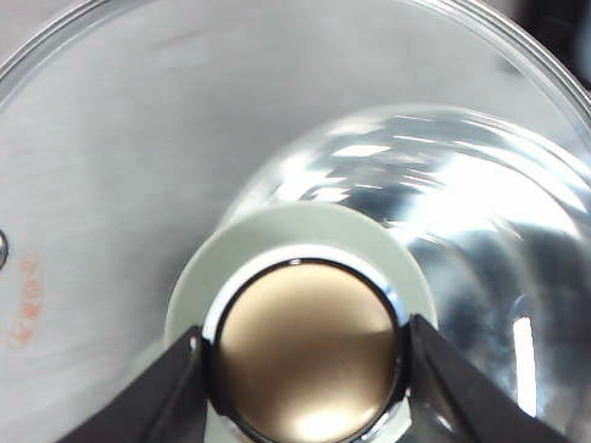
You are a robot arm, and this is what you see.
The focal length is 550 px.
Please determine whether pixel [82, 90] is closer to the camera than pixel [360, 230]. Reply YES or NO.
NO.
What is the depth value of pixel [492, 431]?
The camera is 82 millimetres from pixel [492, 431].
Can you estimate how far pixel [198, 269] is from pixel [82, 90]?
91 millimetres or so.
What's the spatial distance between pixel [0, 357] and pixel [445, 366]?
Looks like 152 millimetres.
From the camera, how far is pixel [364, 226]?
Maybe 138 millimetres.
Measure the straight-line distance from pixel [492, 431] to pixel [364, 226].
The distance is about 64 millimetres.
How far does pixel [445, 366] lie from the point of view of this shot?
The depth is 101 millimetres.
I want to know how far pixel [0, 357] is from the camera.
The depth is 187 millimetres.
